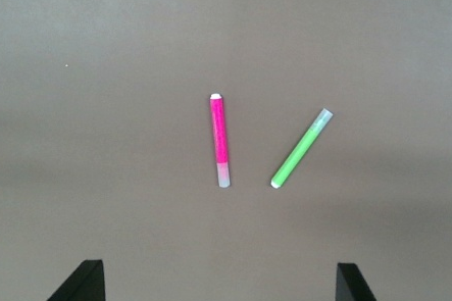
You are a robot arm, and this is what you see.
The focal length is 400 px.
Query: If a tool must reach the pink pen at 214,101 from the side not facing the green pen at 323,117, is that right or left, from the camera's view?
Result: Left.
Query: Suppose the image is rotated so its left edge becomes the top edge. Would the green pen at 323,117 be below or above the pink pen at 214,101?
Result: Below.
